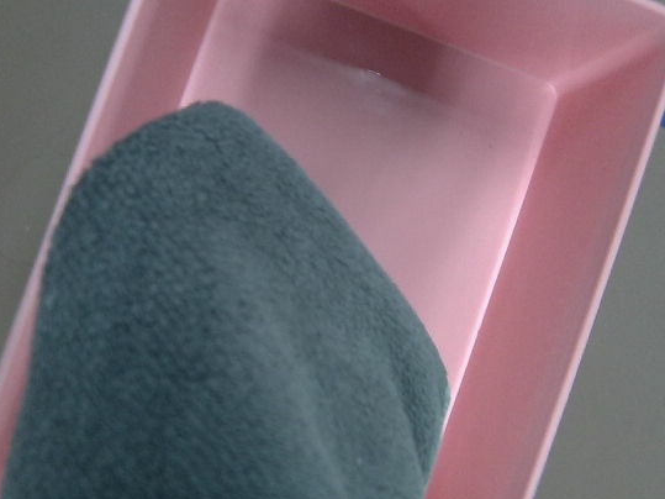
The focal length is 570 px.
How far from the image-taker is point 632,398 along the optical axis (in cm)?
38.1

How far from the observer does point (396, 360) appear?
6.54 inches

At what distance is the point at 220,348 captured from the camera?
0.118 m

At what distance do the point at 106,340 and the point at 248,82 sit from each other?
0.865ft

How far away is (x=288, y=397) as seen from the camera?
12.2 cm

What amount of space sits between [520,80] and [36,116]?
299mm

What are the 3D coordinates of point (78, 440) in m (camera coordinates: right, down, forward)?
(-0.048, 0.036, 0.107)

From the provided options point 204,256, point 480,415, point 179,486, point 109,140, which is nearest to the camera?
point 179,486

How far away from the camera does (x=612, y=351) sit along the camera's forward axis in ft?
1.244

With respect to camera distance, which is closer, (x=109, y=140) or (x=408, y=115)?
(x=109, y=140)

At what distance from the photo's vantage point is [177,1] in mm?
288

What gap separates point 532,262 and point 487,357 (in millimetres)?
64

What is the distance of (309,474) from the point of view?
11.5 centimetres

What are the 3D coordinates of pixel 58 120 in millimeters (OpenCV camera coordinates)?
(-163, -77, 340)

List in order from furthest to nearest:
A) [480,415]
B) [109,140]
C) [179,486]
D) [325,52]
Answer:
[325,52] > [480,415] > [109,140] > [179,486]

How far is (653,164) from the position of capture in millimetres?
381

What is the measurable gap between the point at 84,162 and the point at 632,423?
0.370m

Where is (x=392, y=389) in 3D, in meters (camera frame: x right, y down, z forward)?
(0.017, 0.039, 0.160)

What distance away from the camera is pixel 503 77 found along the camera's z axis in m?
0.367

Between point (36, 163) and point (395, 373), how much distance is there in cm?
27.5

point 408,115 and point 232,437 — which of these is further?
point 408,115

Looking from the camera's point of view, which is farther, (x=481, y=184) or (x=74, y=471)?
(x=481, y=184)

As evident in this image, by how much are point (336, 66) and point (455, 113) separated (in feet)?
0.266
